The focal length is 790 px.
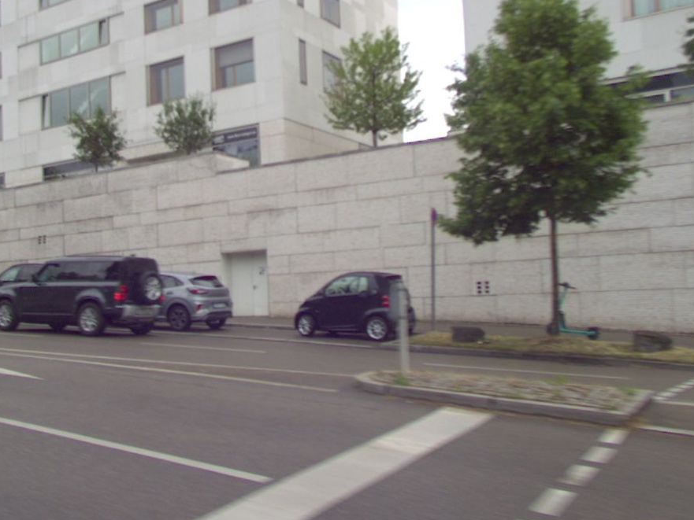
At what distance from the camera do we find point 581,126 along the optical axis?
1604 centimetres

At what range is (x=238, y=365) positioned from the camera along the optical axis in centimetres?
1276

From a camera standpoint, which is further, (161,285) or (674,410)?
(161,285)

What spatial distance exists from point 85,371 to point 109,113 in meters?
29.1

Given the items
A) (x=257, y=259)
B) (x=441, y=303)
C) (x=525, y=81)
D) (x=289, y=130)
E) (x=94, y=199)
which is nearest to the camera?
(x=525, y=81)

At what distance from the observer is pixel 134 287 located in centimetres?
1727

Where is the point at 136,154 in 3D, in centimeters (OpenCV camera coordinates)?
(-992, -483, 3598)

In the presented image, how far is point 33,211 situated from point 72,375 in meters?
24.9

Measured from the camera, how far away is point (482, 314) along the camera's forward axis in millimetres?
23738

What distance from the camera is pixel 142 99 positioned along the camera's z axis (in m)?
36.5

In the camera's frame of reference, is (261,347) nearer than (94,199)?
Yes

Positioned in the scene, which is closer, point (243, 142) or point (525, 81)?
point (525, 81)

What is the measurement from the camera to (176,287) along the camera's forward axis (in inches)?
700

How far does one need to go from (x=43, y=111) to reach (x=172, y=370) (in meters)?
32.9

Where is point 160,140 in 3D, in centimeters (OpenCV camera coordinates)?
(-740, -461, 3030)

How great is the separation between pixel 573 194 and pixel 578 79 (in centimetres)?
216

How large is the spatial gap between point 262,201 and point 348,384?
18.0 m

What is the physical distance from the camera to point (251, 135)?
33501mm

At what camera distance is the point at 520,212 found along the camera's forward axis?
53.7 feet

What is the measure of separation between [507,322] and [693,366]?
28.8ft

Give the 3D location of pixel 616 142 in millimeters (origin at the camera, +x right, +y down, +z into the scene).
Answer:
(5391, -2331, 16893)

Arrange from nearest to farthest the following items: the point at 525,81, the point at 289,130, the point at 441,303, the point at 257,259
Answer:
the point at 525,81
the point at 441,303
the point at 257,259
the point at 289,130

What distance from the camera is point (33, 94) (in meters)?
40.1
